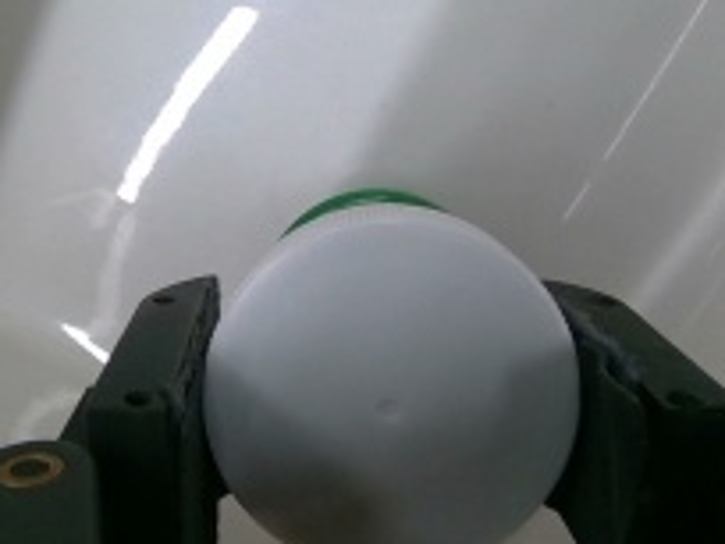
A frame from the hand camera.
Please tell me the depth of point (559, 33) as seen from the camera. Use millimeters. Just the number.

140

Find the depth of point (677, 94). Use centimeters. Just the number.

14.2

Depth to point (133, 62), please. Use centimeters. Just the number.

14.4

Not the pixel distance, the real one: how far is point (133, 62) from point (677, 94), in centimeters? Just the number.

9.8

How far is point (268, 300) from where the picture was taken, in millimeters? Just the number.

86

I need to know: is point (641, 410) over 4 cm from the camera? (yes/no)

Yes.

